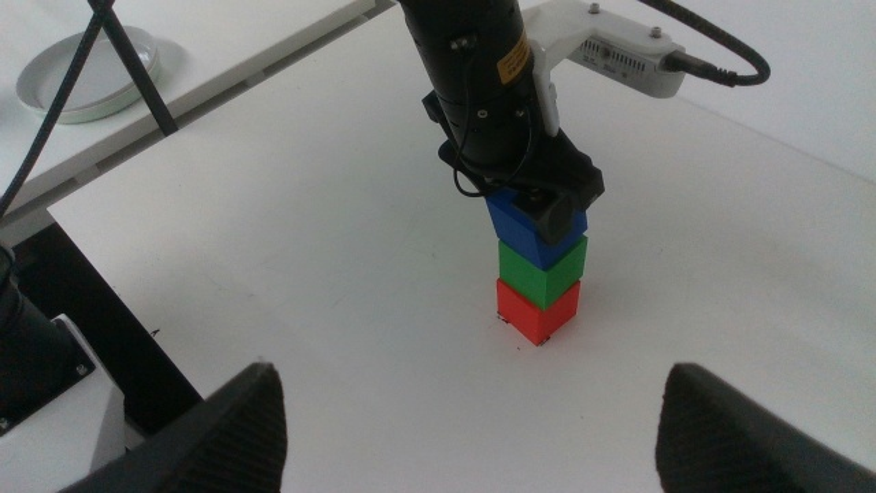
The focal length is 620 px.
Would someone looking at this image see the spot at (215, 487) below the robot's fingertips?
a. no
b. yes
b. yes
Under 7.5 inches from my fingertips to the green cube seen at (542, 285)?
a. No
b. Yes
a. No
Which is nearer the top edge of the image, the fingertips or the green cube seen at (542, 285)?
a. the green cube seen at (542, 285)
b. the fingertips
a. the green cube seen at (542, 285)
